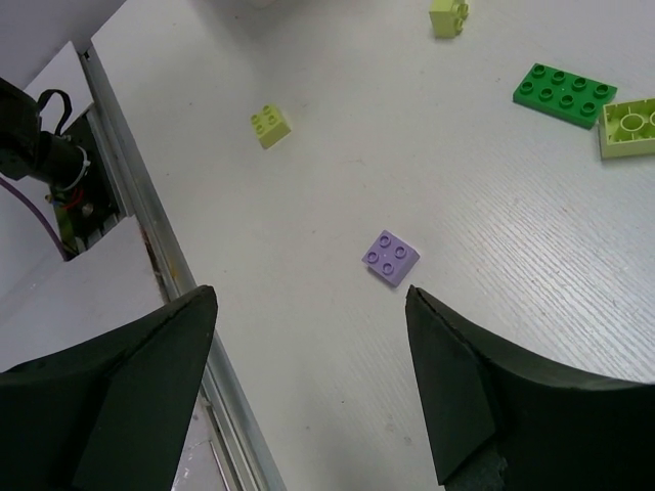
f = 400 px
### An instruction says 'move ___ from the pale yellow-green plastic brick at column 271, row 128 to reach the small lavender studded brick at column 390, row 256' in the camera's view. Which word would make it wrong, left or right? Answer in JSON.
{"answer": "left"}

### Which would a vertical shutter slit moving right-to-left across the frame expose last, the small dark green brick at column 567, row 96 or the small lavender studded brick at column 390, row 256? Answer in JSON.
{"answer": "the small lavender studded brick"}

### Is it true or false that the pale yellow-green plastic brick at column 271, row 128 lies on the side of the small dark green brick at column 567, row 96 opposite the right? Answer in JSON.
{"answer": "true"}

